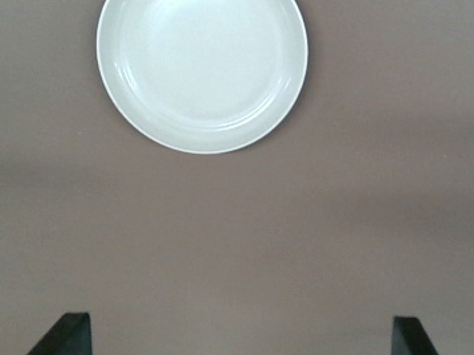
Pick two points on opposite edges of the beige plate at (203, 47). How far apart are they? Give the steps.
Physical span ≈ 20.0 cm
Edge pixels: (97, 49), (309, 49)
Apparent span = 309 - 97 = 212 px
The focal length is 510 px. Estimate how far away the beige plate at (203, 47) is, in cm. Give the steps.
Distance from the camera = focal length * physical span / apparent span = 510 * 20.0 / 212 = 48.1 cm
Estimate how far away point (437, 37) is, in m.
0.505
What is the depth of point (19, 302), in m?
0.587
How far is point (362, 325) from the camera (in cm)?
59.6
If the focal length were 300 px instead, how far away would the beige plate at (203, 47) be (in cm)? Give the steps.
Distance from the camera = focal length * physical span / apparent span = 300 * 20.0 / 212 = 28.3 cm
